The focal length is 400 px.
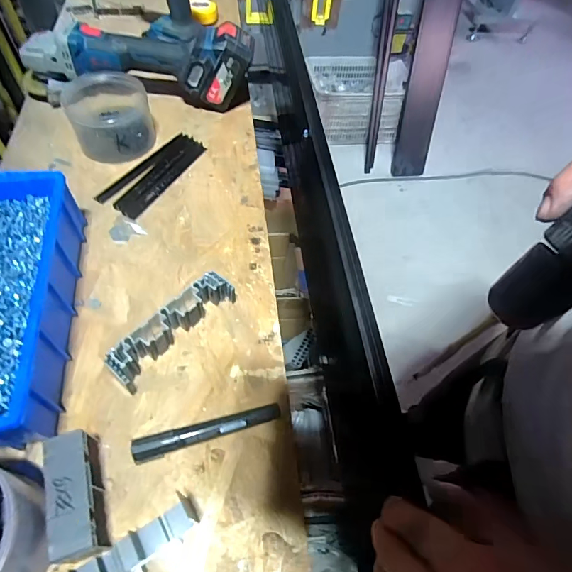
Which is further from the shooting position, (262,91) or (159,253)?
(262,91)

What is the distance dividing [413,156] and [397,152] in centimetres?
8.6

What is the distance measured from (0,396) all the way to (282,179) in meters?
1.05

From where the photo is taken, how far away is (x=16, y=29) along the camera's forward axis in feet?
3.56

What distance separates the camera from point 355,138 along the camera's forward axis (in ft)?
7.24

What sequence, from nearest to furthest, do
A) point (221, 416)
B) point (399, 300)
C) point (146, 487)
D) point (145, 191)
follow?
point (146, 487) → point (221, 416) → point (145, 191) → point (399, 300)

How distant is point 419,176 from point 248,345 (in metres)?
1.93

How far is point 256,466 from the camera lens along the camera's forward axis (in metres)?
0.38

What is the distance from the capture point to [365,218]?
76.66 inches

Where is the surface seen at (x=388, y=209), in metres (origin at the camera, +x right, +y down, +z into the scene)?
(0.506, -0.376, 1.986)

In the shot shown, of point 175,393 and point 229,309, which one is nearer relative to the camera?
point 175,393

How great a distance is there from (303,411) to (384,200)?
4.394ft

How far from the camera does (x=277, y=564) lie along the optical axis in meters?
0.34

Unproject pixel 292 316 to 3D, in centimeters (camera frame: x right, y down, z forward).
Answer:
(1.8, 7.9, 105.9)

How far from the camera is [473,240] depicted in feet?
6.14

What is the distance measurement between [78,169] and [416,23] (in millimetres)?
2122

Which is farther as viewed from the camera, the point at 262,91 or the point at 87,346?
the point at 262,91

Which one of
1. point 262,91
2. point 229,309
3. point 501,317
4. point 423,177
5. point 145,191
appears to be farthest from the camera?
point 262,91

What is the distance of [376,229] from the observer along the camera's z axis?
190.8 centimetres

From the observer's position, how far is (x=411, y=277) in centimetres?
171.1

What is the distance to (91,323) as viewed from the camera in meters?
0.45

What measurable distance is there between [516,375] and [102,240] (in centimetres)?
49.2

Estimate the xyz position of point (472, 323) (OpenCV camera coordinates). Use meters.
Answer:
(0.761, 0.155, 1.644)
